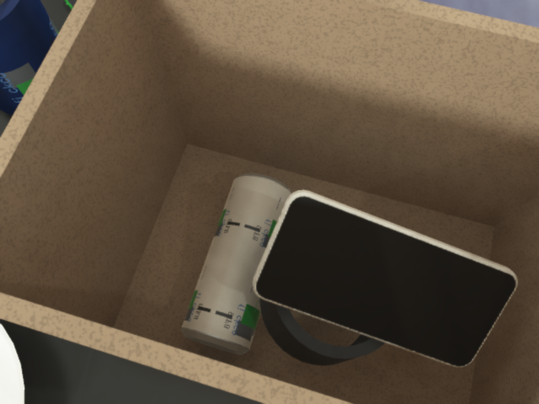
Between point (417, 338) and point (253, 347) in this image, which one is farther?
point (253, 347)

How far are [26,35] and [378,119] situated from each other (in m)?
0.282

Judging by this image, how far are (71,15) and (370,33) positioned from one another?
0.152m

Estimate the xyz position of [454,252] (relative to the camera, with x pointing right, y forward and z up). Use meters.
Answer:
(0.111, 0.304, -0.031)

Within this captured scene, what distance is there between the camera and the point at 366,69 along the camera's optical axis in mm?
296

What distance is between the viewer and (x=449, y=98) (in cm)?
29.8

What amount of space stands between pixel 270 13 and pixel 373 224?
13.3 centimetres

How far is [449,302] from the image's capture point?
0.313 metres

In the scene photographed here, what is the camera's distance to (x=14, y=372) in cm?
37.0

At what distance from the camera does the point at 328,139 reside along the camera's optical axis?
15.06 inches

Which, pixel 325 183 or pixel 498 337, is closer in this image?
pixel 498 337

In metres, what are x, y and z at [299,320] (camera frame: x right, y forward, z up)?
(0.024, 0.407, -0.095)

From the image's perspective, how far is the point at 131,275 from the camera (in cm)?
41.4

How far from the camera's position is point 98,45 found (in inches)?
10.39

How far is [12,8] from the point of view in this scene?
0.375m

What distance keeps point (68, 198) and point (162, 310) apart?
162mm

